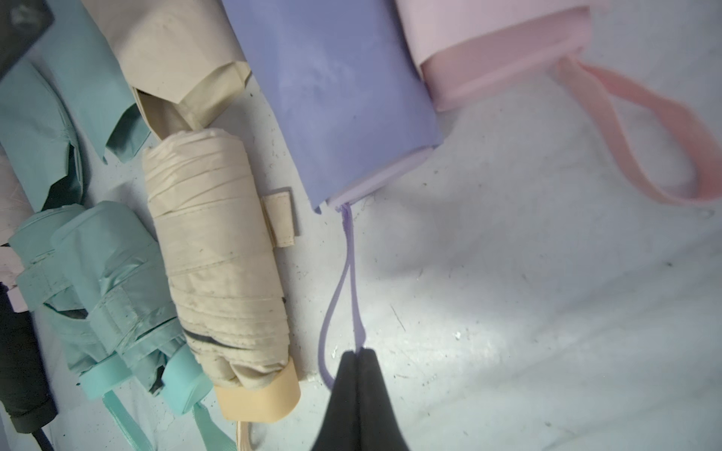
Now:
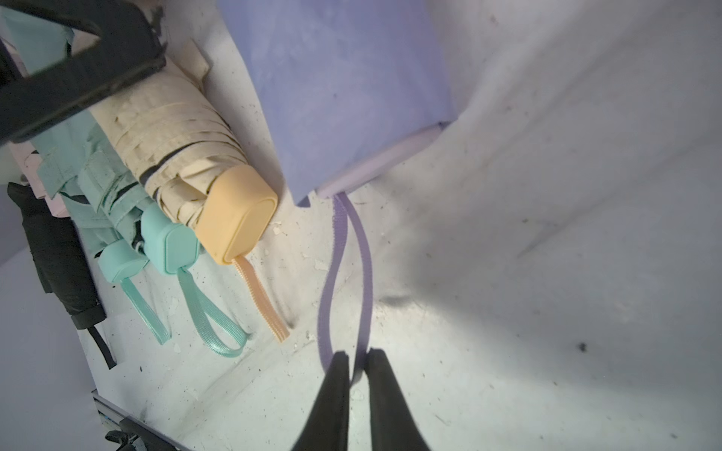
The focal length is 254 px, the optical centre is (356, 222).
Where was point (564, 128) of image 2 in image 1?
[574, 370]
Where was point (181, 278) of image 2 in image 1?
[197, 415]
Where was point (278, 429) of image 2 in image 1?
out of view
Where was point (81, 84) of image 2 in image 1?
moved
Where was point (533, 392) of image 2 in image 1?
out of view
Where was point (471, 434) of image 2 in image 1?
out of view
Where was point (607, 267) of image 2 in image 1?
out of view
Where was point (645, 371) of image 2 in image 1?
out of view
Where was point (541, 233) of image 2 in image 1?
[558, 438]
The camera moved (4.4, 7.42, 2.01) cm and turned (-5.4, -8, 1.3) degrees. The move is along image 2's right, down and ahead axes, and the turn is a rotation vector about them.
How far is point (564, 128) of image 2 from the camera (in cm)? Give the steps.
Match in image 1: (574, 370)
Lens distortion: small, but non-square pixels can throw off triangulation
Estimated depth ≈ 7.8 cm
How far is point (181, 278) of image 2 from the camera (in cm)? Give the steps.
Match in image 1: (197, 415)
Lens distortion: small, but non-square pixels can throw off triangulation
Estimated depth ≈ 18.3 cm
